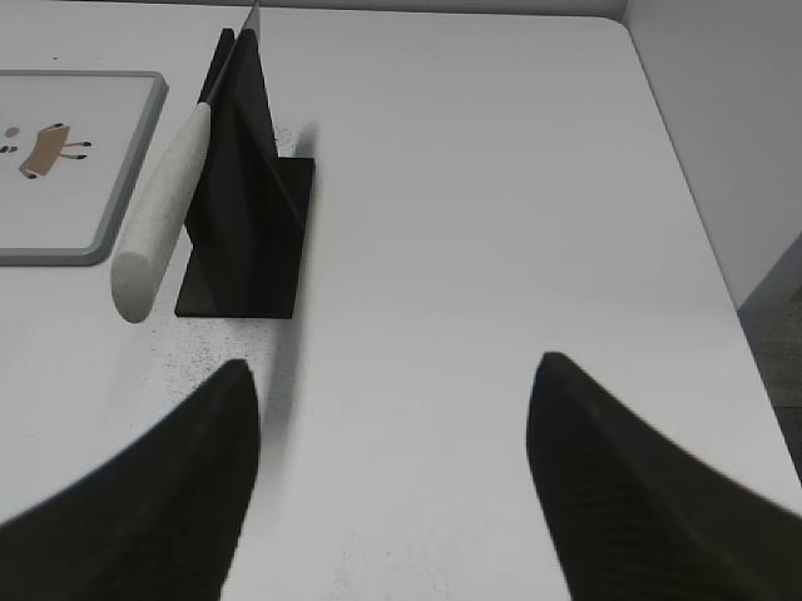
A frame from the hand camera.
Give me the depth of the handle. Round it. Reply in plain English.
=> About 11 in.
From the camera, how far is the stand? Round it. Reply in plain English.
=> Somewhere near 16 in.
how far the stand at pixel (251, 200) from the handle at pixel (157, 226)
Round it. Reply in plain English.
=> It comes to 6 in.
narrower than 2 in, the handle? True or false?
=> True
